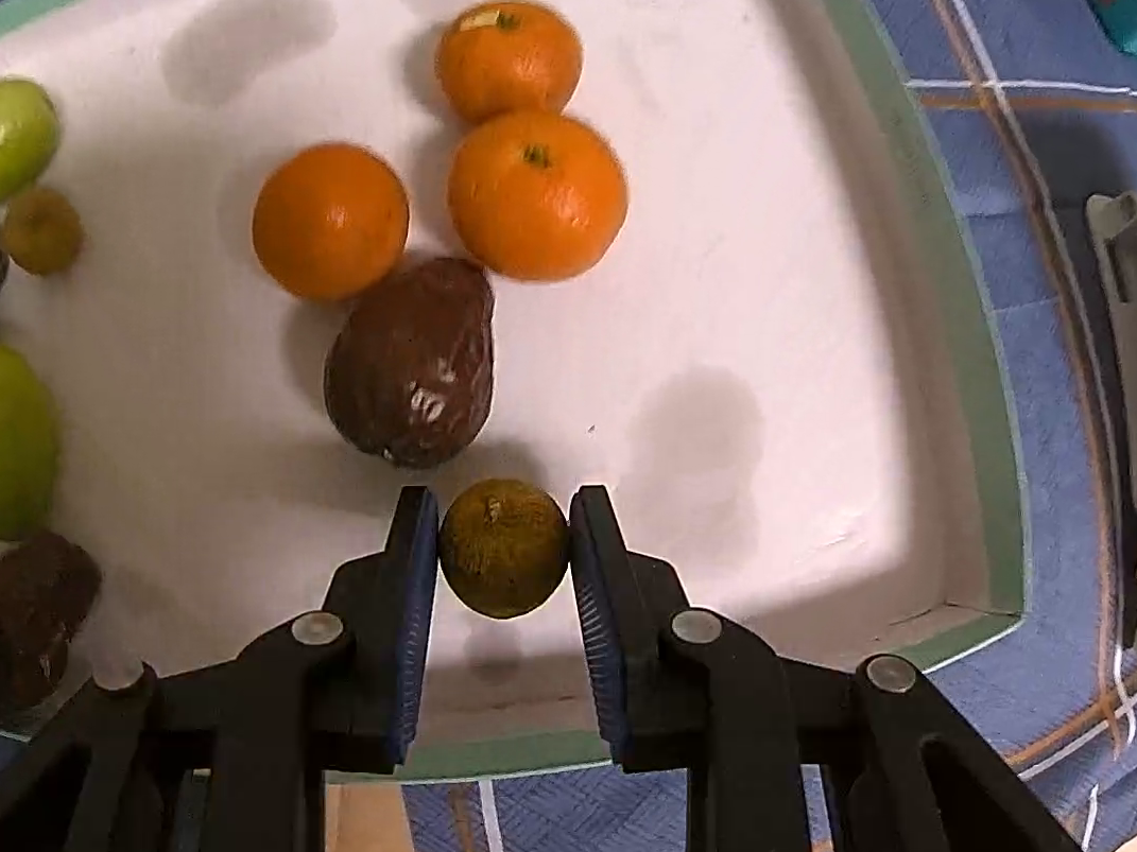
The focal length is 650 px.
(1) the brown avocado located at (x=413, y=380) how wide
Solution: Approximately 3.3 centimeters.
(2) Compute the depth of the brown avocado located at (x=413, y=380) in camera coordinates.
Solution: The camera is 12.0 centimeters from the brown avocado located at (x=413, y=380).
